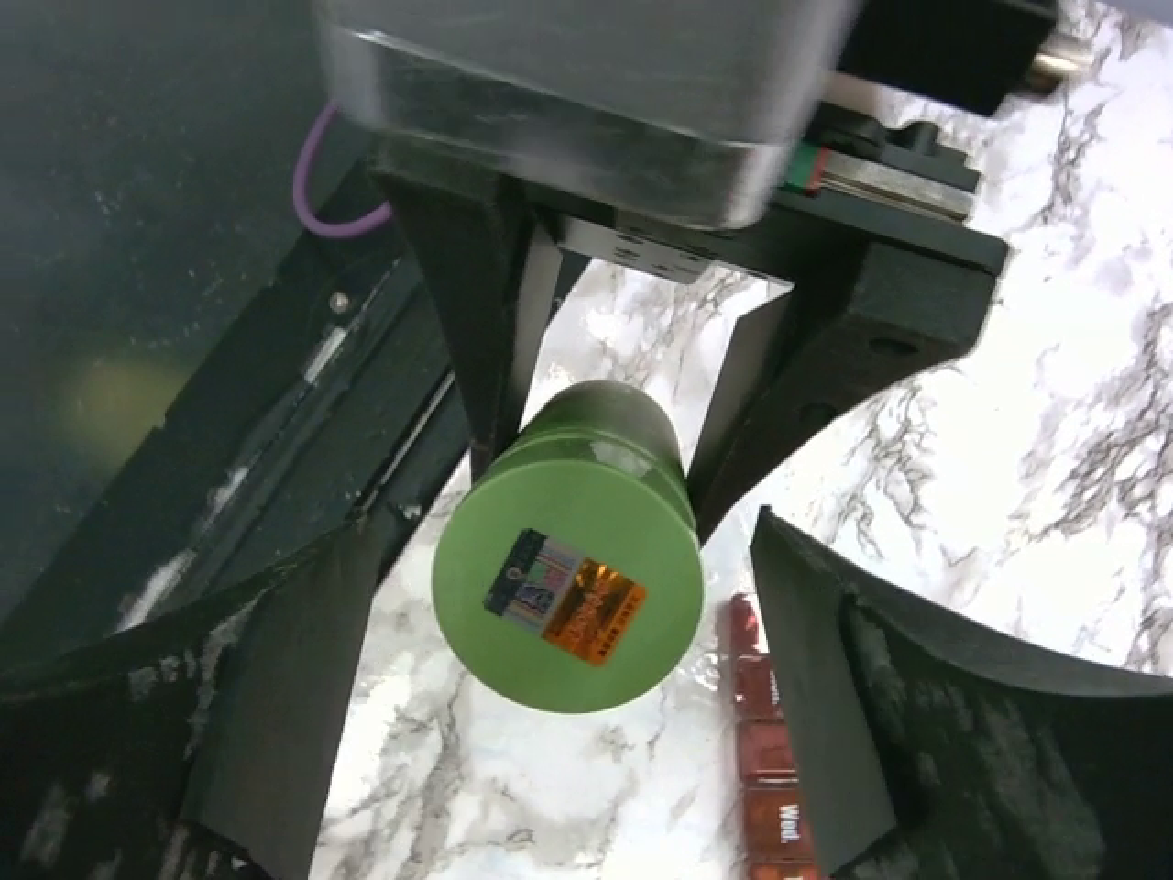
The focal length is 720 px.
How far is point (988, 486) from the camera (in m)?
0.379
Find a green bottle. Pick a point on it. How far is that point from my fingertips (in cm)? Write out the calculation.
Where the fingertips would meet: at (561, 539), depth ≈ 14.9 cm
Green bottle: at (569, 582), depth ≈ 13.0 cm
Ahead = object depth − fingertip depth = 13.0 − 14.9 = -1.9 cm
Right of the fingertips ≈ 0.2 cm
Down from the fingertips ≈ 0.5 cm
Total distance = √(ahead² + right² + down²) = √((-1.9)² + 0.2² + 0.5²) = 2.0 cm
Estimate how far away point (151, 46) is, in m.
0.479
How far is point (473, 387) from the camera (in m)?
0.165
